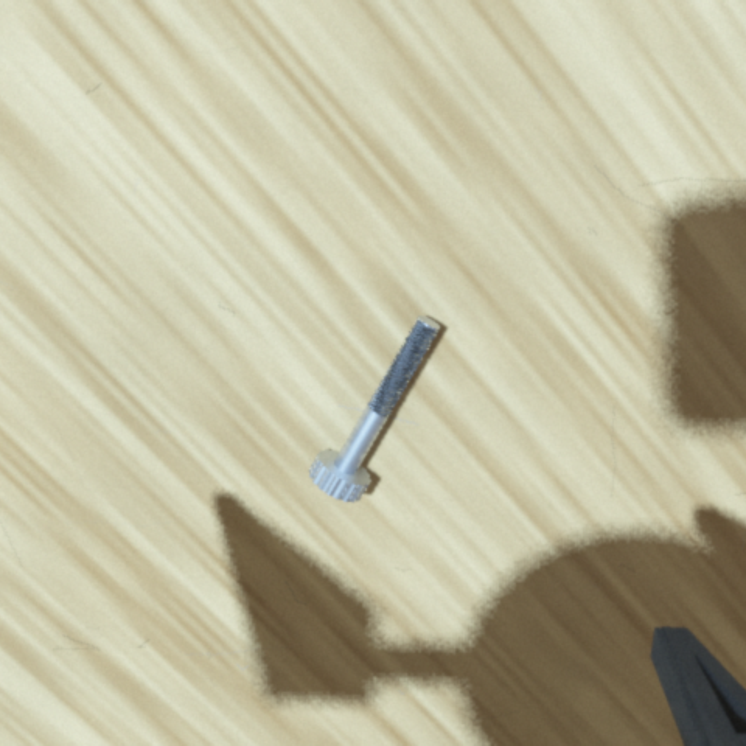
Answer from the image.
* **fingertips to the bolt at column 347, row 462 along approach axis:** 87 mm
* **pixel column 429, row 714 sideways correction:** Right: 24 mm
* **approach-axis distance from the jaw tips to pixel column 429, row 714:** 96 mm
